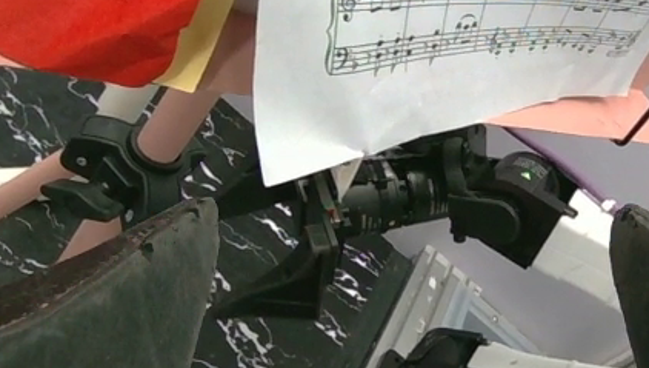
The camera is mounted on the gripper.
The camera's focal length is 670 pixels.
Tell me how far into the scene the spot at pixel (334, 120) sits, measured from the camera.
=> 181 mm
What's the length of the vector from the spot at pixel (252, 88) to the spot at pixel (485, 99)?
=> 92 mm
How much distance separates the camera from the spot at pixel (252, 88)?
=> 175 mm
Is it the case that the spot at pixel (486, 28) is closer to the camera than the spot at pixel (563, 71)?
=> Yes
